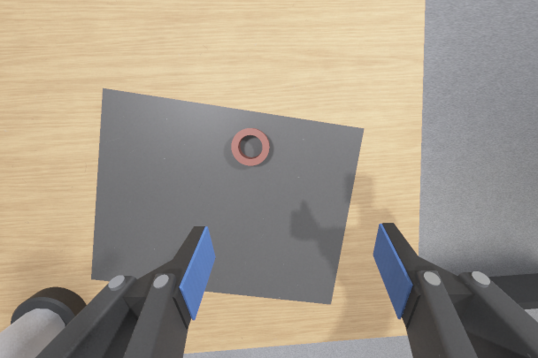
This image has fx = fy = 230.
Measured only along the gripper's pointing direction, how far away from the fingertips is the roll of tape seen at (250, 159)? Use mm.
190 millimetres
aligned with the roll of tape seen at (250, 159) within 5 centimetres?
No
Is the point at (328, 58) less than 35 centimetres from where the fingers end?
Yes
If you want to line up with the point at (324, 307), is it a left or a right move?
Right
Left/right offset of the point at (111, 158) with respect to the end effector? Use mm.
Left by 244 millimetres
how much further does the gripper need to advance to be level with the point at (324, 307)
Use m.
0.134 metres
